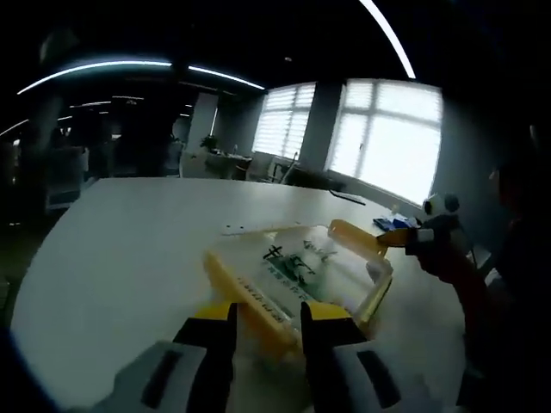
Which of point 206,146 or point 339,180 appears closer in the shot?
point 339,180

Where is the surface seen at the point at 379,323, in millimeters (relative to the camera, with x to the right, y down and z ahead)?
(175, 173, 226)

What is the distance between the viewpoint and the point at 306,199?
983 mm

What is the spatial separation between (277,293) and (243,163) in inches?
128.95

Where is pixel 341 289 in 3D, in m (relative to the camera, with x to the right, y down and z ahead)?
(0.066, 0.069, 0.158)

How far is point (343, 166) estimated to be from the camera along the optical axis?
2.618 m

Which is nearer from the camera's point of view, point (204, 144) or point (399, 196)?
point (399, 196)

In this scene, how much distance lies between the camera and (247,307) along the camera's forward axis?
116 mm

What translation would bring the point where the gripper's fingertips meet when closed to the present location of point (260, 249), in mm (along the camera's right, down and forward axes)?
(-10, -18, 58)

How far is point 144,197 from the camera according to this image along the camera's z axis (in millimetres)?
484

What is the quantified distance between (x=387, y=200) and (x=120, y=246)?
8.458ft

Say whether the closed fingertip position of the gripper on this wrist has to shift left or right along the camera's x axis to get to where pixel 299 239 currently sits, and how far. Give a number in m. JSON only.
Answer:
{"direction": "right", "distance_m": 0.035}

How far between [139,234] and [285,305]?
34.0cm

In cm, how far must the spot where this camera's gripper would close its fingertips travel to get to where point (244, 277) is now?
2.6

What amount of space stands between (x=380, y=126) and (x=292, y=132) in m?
1.884

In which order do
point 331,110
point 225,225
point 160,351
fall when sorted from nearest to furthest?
1. point 160,351
2. point 225,225
3. point 331,110

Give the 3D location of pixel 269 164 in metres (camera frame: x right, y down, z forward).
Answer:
(-0.057, -0.935, 3.105)

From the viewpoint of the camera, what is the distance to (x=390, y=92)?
177.2 centimetres

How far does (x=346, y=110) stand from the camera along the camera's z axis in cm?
243.2

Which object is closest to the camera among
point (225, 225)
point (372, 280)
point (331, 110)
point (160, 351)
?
point (160, 351)

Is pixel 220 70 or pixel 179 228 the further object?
pixel 220 70

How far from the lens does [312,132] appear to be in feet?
9.886

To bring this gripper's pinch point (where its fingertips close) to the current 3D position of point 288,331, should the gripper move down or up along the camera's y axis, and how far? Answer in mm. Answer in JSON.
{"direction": "down", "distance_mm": 21}

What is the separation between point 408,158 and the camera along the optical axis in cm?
178.3

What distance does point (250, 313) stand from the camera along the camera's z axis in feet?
0.372

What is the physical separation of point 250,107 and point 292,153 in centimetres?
235.9

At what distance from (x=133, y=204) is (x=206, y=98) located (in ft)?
19.513
